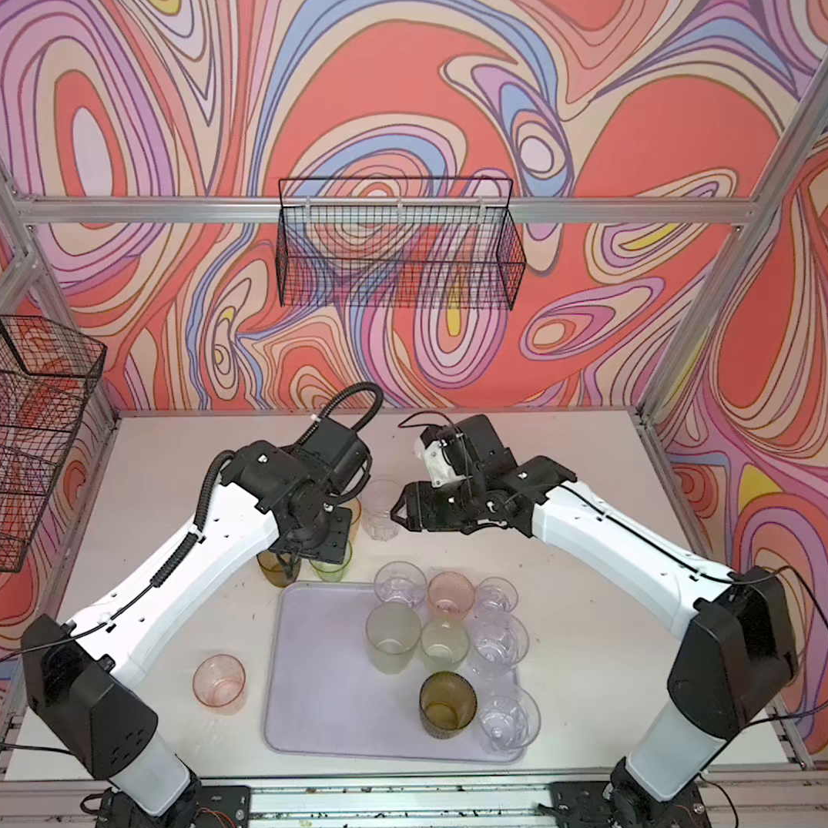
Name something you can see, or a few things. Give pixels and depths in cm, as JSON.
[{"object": "large clear cup", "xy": [510, 715], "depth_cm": 82.0}, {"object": "brown olive textured cup", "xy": [447, 702], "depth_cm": 83.3}, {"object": "pink cup back row", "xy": [450, 594], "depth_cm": 92.3}, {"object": "small clear cup", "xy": [494, 595], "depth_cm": 89.8}, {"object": "pink cup near tray", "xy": [219, 681], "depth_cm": 86.2}]
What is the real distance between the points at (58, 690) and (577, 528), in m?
0.488
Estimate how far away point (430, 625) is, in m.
0.842
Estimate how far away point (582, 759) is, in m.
0.797
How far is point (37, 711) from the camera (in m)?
0.468
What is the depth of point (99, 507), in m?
1.082
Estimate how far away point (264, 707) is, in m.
0.838
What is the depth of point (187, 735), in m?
0.819
